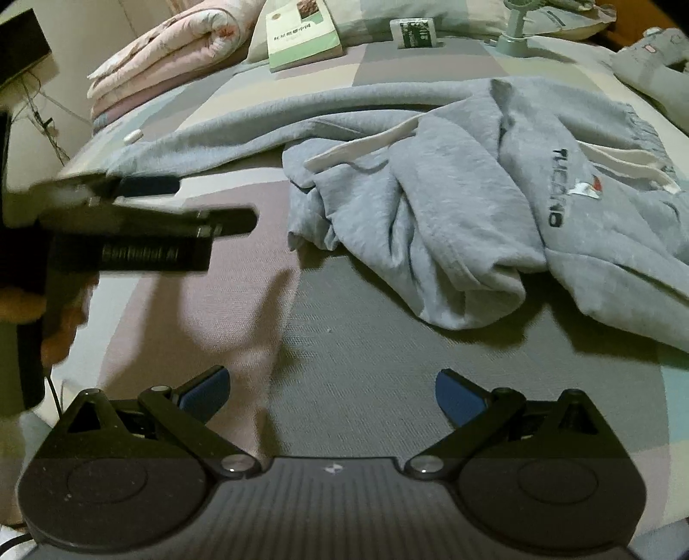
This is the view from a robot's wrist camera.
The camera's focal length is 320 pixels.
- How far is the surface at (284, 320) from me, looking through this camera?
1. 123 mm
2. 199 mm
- 2. 199 mm
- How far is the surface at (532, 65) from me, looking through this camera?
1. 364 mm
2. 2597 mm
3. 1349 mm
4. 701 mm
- 1. 364 mm
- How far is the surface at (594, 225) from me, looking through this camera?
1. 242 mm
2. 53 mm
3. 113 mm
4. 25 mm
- 3. 113 mm
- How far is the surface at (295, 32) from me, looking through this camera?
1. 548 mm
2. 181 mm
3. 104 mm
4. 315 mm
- 1. 548 mm
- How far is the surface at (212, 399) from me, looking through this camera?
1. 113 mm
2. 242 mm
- 1. 113 mm
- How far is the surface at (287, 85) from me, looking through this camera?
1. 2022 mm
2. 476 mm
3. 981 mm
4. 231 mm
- 2. 476 mm
